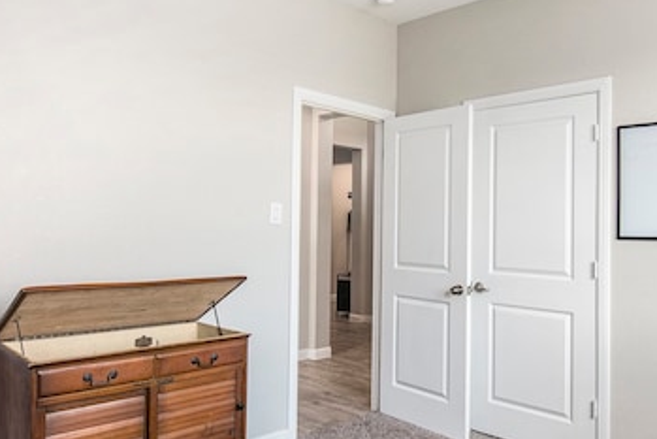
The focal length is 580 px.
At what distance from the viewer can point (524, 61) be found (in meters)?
3.36

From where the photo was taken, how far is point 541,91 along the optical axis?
3249 millimetres

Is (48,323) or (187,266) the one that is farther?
(187,266)

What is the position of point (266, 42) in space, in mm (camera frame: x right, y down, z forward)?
(-346, -1030, 3414)

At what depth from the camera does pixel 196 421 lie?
2.59 meters

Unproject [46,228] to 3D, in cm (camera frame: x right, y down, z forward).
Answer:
(-120, 4, 266)

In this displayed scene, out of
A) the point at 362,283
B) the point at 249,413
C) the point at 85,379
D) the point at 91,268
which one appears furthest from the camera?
the point at 362,283

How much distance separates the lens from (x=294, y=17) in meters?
3.54

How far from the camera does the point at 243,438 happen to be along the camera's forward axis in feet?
8.90

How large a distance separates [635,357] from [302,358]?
3.40 meters

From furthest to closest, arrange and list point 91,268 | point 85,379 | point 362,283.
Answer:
point 362,283
point 91,268
point 85,379

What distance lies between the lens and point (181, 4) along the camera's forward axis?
3065 mm

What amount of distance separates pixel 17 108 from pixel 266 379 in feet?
6.13

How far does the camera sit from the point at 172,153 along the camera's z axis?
3.04 meters

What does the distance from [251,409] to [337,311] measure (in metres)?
5.06

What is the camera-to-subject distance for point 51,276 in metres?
2.68

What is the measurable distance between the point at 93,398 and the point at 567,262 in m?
2.40

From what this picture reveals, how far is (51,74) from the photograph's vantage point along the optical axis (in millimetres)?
2673

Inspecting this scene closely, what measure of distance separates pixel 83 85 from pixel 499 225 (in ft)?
7.70

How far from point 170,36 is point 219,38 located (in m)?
0.29

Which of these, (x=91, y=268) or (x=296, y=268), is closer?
(x=91, y=268)

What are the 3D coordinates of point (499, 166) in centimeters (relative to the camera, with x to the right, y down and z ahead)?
(106, -33, 346)

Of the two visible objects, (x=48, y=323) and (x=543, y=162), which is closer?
(x=48, y=323)
